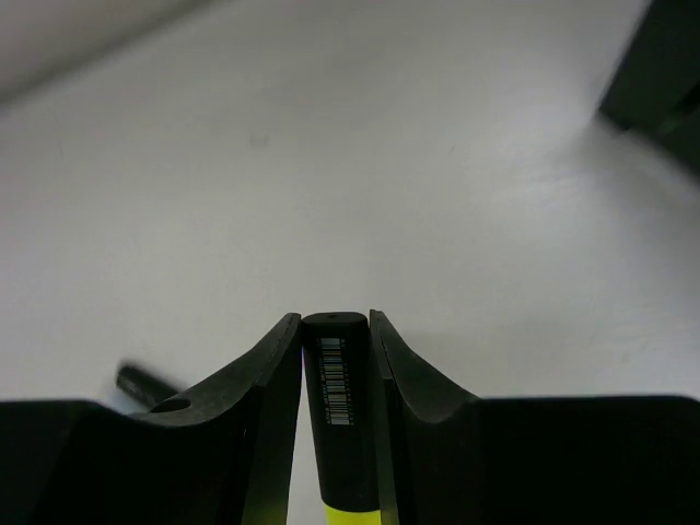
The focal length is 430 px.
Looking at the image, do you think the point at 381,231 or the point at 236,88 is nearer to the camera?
the point at 381,231

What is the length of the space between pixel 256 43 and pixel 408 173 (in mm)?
166

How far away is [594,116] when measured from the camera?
245 mm

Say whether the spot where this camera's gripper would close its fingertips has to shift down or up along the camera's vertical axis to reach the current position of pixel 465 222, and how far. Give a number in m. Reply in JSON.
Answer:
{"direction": "up", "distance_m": 0.046}

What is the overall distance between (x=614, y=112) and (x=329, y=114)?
178 mm

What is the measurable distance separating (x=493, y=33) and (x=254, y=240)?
0.711 feet

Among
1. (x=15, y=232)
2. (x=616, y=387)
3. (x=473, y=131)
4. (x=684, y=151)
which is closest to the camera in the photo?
(x=684, y=151)

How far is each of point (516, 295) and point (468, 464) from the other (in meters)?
0.244

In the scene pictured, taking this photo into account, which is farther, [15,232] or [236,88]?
[15,232]

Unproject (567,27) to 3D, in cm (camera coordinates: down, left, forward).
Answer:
(-14.0, -12.6, 25.1)

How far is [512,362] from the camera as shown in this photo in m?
0.262

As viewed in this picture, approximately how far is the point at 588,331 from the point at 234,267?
0.250 meters

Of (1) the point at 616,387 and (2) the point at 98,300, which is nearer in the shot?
(1) the point at 616,387

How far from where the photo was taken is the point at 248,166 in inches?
13.26

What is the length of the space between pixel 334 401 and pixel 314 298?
182mm

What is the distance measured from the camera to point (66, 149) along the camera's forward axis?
0.421m

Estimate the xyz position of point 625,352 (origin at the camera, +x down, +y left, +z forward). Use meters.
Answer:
(0.049, -0.153, 0.240)

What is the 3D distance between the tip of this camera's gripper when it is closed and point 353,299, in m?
0.153

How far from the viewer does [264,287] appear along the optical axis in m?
0.331

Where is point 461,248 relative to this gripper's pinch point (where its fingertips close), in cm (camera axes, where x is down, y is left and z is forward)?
(-3.0, -7.4, 12.5)

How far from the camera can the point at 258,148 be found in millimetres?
333

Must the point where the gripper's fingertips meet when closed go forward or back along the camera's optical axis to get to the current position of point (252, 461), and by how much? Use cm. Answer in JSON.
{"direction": "back", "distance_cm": 7.9}

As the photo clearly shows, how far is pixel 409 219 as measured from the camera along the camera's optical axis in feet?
0.942

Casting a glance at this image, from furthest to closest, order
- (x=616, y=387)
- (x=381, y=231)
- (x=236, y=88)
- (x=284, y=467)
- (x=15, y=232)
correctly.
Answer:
(x=15, y=232) > (x=236, y=88) > (x=381, y=231) > (x=616, y=387) > (x=284, y=467)

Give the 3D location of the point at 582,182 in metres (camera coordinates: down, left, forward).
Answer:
(-0.048, -0.133, 0.248)

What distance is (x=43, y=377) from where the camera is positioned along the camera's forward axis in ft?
1.412

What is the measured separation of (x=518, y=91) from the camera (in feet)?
0.857
